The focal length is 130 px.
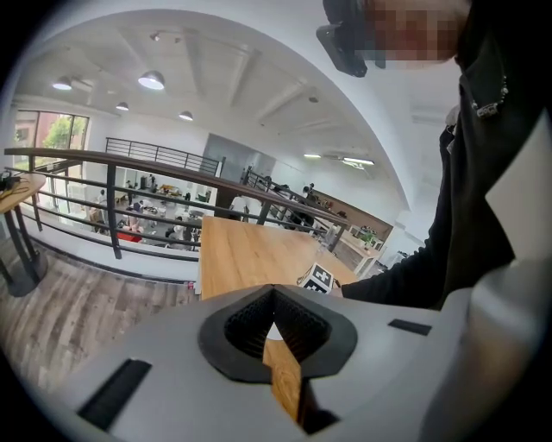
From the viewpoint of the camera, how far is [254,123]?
476.4cm

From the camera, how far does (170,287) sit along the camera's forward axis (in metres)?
0.900

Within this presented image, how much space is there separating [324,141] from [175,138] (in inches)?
227.61

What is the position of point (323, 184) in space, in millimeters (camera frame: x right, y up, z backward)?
(2401, 1860, -5831)

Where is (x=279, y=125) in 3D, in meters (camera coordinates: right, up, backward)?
(0.271, 3.969, -4.571)

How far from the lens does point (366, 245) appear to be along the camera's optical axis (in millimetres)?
1605

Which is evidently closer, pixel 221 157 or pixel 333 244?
pixel 333 244

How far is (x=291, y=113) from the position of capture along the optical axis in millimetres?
3438

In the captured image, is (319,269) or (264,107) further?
(264,107)

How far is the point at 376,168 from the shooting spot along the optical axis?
12.662 ft

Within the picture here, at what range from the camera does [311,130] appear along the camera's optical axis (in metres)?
3.937

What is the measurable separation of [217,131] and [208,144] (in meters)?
0.692

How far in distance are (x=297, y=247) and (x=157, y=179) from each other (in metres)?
7.840

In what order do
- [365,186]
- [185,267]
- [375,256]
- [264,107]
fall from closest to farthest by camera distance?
[185,267] → [375,256] → [264,107] → [365,186]

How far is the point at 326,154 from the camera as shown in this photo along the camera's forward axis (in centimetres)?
528.3

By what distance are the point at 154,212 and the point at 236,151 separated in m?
4.365

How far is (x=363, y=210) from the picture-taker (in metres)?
4.243

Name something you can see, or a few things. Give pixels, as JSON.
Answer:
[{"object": "dark sleeve", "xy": [389, 285]}]
